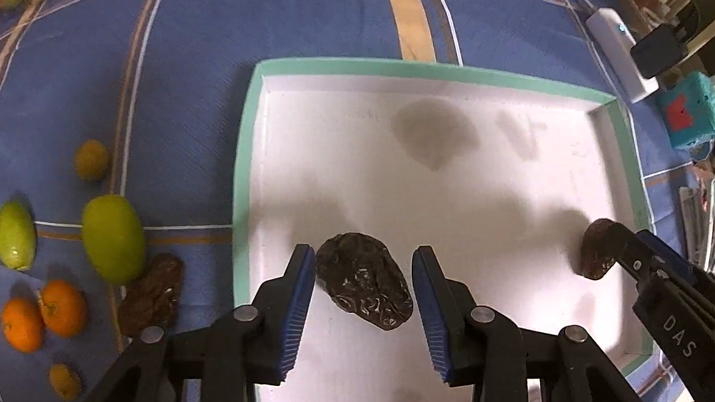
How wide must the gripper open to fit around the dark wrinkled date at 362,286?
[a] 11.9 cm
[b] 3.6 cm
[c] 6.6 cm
[b] 3.6 cm
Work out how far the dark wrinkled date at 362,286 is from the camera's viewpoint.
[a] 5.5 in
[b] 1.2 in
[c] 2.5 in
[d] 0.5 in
[a] 5.5 in
